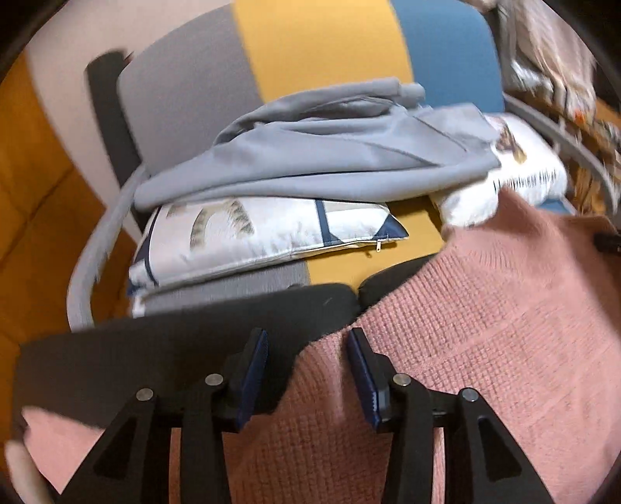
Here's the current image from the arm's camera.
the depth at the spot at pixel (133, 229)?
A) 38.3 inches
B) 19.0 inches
A
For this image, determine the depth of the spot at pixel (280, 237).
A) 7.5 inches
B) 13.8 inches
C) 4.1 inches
B
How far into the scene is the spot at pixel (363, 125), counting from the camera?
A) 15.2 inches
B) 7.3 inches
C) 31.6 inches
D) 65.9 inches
A
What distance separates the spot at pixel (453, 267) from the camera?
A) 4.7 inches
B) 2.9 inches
A
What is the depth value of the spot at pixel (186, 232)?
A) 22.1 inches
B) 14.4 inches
B
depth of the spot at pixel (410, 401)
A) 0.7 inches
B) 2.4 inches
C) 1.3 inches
B
